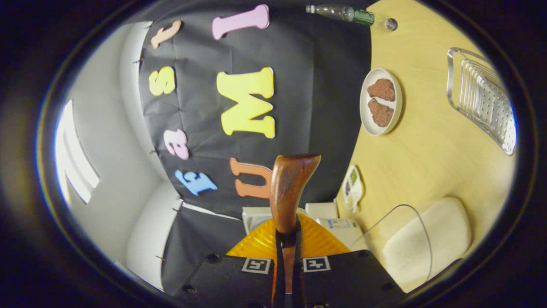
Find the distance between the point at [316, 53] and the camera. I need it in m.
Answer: ~0.457 metres
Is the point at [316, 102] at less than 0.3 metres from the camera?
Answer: nope
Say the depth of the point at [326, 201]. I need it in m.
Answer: ~0.744 metres
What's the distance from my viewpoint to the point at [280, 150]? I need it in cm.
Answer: ~73.9 centimetres
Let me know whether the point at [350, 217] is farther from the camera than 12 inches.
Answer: yep
